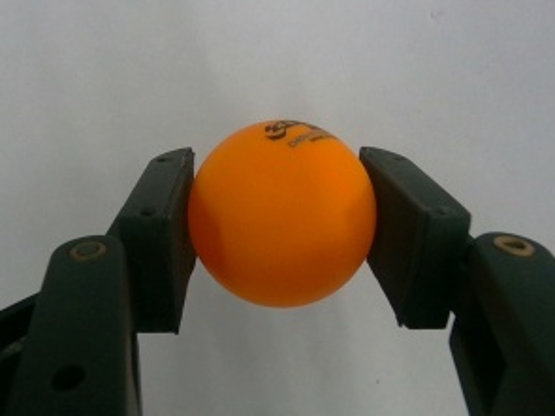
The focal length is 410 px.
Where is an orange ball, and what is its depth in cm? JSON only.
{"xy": [283, 202], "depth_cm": 8.5}
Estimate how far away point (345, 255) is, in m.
0.087
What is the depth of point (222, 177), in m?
0.090
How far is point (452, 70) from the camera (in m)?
0.150
